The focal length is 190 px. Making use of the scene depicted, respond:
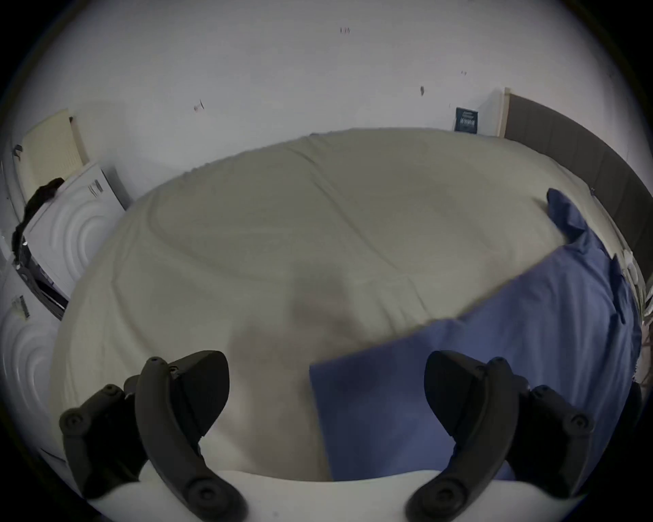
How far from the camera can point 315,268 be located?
187 millimetres

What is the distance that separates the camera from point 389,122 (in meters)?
0.696

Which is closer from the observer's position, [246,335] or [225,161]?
[246,335]

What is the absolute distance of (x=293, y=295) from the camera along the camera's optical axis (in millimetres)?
169

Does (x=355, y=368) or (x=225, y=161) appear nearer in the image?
(x=355, y=368)

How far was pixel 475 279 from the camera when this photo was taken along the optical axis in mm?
153

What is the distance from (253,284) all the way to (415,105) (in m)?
0.993

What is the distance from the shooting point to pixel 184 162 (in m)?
0.666

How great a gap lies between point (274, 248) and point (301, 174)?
21.0 centimetres

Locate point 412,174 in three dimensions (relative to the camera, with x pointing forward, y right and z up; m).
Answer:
(0.307, 0.155, 0.159)

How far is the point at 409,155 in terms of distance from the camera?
0.383 meters

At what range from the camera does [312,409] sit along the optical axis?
0.347 feet

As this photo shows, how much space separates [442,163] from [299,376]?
18.16 inches

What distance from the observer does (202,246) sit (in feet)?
0.781

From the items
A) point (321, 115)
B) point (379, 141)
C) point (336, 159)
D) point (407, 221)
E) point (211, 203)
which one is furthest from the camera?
point (321, 115)

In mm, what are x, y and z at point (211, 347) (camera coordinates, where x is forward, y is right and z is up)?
(141, -102, -76)

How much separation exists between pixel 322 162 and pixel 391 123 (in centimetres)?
60.0

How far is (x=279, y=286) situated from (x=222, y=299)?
0.205ft

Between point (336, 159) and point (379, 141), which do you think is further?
point (379, 141)

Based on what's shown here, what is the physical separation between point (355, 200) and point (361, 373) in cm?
22.0

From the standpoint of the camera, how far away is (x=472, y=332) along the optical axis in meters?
0.117

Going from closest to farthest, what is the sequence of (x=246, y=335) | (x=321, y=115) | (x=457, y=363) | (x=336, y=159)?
1. (x=457, y=363)
2. (x=246, y=335)
3. (x=336, y=159)
4. (x=321, y=115)

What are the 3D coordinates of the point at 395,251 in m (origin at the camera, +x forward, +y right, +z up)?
(0.190, 0.070, 0.011)
